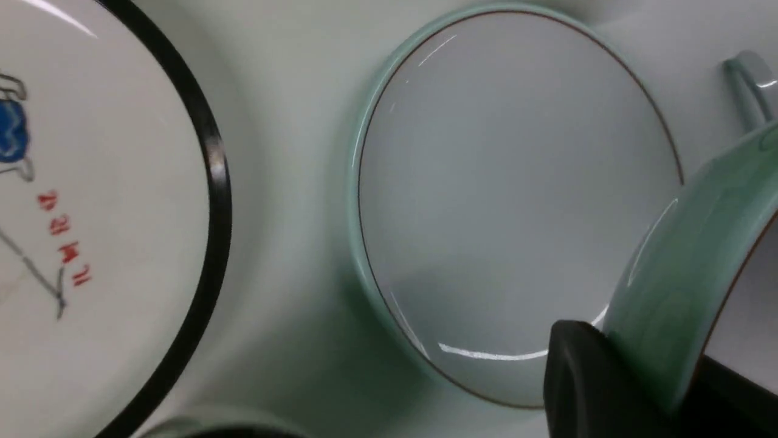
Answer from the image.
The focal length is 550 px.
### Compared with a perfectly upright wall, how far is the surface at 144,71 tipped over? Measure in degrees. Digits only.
47

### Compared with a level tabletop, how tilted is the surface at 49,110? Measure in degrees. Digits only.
2

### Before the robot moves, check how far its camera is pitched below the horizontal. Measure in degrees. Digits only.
67

